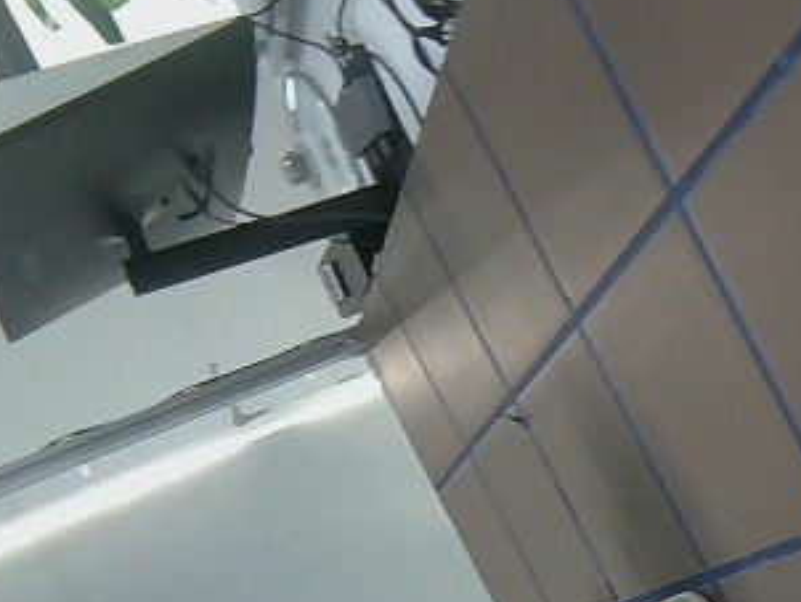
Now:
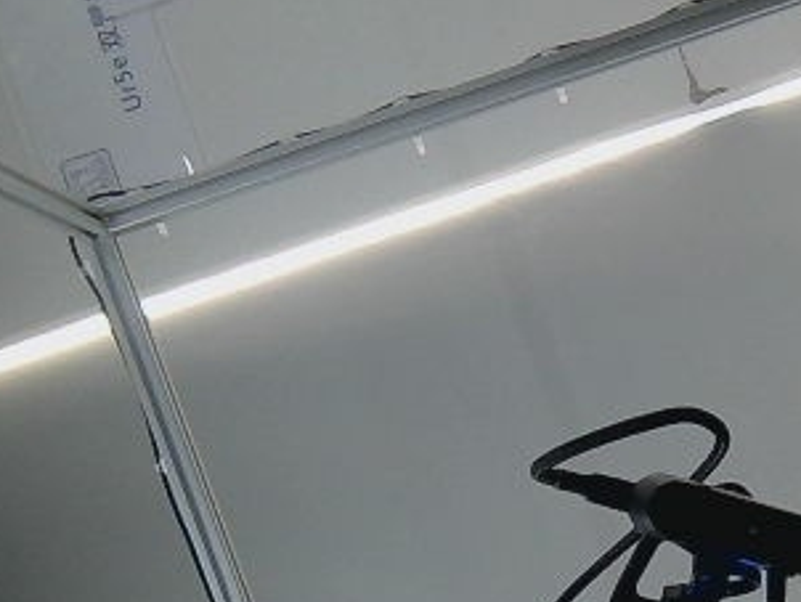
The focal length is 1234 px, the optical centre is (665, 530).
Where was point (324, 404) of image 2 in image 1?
out of view
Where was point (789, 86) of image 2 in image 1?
[326, 404]
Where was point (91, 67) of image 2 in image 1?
out of view
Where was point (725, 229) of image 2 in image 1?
[282, 535]
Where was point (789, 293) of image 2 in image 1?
[351, 585]
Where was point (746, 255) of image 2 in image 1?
[306, 557]
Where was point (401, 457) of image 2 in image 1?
out of view
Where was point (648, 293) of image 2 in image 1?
out of view
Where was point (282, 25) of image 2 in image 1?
out of view
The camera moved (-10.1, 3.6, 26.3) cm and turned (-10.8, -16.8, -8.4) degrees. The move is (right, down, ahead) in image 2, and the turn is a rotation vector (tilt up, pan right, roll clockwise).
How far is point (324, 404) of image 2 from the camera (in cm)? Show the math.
In image 1: out of view, so can't triangulate
Depth ≈ 242.5 cm
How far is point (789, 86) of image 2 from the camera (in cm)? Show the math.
In image 1: (326, 404)
Lens distortion: small
Corrected for the turn = (326, 404) rotated by (10.8, 16.8, 8.4) degrees = (729, 147)
Parallax in y = 147 - 86 = 61 px
Pixels from centre = 147 - 530 = -383 px
Depth = (focal length × move down - pixels from centre × move ahead) / parallax = (1234 × 3.6 - (-383) × 26.3) / 61 = (4442.4 - (-10072.9)) / 61 = 14515.3 / 61 = 238.0 cm
